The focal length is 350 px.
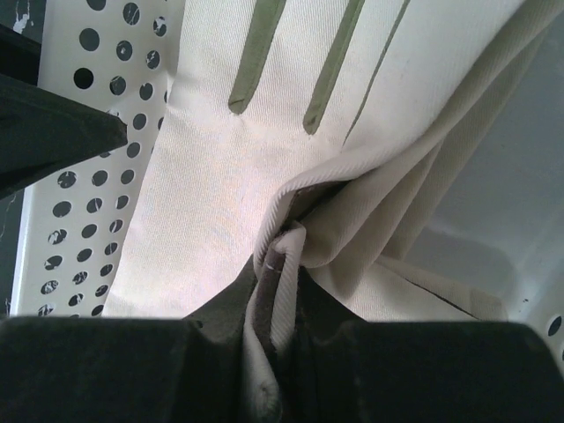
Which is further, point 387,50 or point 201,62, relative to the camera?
point 201,62

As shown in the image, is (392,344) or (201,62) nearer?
(392,344)

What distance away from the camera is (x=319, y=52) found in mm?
126

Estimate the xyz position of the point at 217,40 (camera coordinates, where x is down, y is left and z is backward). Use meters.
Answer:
(-0.070, 0.026, -0.137)

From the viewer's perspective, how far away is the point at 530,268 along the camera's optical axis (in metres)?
0.136

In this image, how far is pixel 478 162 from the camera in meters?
0.131

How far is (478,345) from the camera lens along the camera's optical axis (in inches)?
1.26

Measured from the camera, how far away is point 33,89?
114 millimetres

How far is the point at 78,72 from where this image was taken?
135 mm

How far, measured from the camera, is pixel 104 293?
203 millimetres

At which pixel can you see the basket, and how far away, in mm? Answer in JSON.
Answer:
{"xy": [79, 194], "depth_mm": 158}

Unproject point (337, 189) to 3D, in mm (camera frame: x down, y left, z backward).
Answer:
(-9, -19, -121)

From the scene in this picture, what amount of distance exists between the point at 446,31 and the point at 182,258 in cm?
15.2

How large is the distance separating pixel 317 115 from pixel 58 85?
10.1 centimetres

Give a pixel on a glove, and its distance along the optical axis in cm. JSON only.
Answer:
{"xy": [229, 176], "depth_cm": 16.0}

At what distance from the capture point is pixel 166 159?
0.165 m

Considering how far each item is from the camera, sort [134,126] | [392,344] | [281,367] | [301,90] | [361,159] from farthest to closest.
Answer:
[134,126], [301,90], [361,159], [281,367], [392,344]

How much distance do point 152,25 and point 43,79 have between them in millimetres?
50

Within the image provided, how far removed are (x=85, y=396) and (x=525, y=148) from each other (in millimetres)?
149
